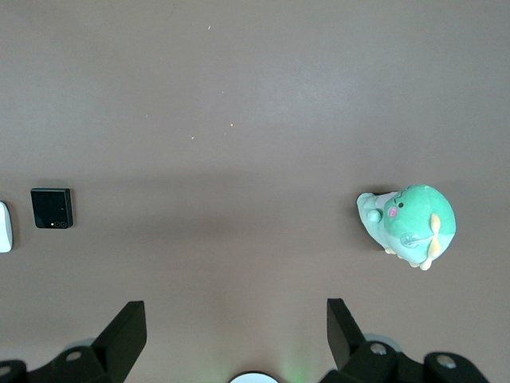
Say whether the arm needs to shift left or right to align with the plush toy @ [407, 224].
Going by the photo, right.
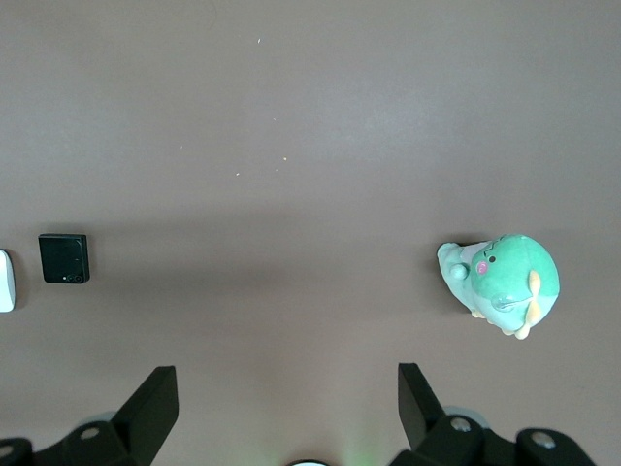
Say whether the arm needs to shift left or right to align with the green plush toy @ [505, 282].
Going by the photo, right.
